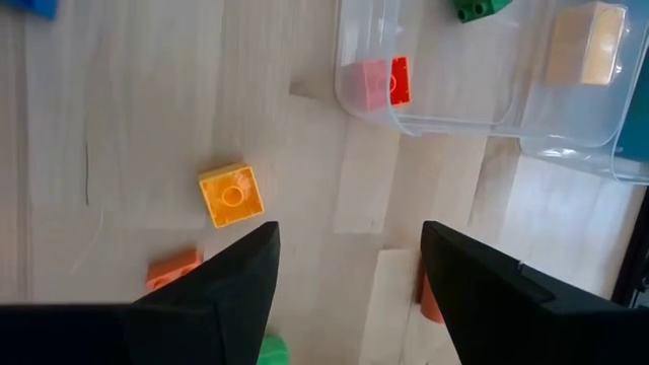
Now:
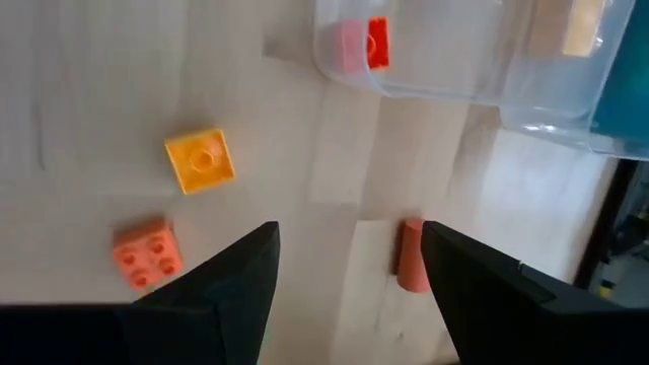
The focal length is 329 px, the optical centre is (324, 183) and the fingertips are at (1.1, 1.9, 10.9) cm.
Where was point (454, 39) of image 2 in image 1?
[472, 72]
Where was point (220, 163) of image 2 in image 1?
[249, 198]
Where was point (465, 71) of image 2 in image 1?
[484, 103]
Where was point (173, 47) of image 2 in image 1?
[207, 91]
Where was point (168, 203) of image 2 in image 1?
[200, 236]
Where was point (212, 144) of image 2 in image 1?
[241, 179]
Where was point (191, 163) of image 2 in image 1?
[222, 198]
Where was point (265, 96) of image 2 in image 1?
[291, 133]
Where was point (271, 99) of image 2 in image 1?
[296, 136]
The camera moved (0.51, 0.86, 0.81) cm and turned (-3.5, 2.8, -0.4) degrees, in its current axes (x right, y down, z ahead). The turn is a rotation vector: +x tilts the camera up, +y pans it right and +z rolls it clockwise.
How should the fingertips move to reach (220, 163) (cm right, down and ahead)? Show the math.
Same point in image 1: (249, 198)
Lens distortion: small
Without the rotation = (249, 198) rotated by (3.5, -2.8, 0.4) degrees = (232, 177)
Shift in y = 177 - 163 = 14 px
Pixels from centre = 177 - 183 = -6 px
Depth = (focal length * move down - pixels from centre * move ahead) / shift = (329 * 0.86 - (-6) * 0.81) / 14 = (282.94 - (-4.86)) / 14 = 287.8 / 14 = 20.6 cm
Right of the camera = (x - centre x) * depth / focal length = (220 - 324) * 20.6 / 329 = -6.5 cm
Down from the camera = (y - centre y) * depth / focal length = (163 - 183) * 20.6 / 329 = -1.3 cm
From the fingertips = (right, down, depth) - fingertips = (-6.5, -1.3, 20.6) - (1.1, 1.9, 10.9) = (-7.6, -3.2, 9.7) cm
Between the fingers? no
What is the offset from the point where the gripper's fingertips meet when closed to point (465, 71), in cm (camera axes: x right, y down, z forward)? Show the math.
Same point in image 1: (484, 103)
Lens distortion: small, but there's too little parallax to triangulate reliably
Estimated depth ~ 27.9 cm
Right of the camera = (x - centre x) * depth / focal length = (465 - 324) * 27.9 / 329 = 12.0 cm
Down from the camera = (y - centre y) * depth / focal length = (71 - 183) * 27.9 / 329 = -9.5 cm
From the fingertips = (right, down, depth) - fingertips = (12.0, -9.5, 27.9) - (1.1, 1.9, 10.9) = (10.9, -11.4, 17.0) cm
Between the fingers? no
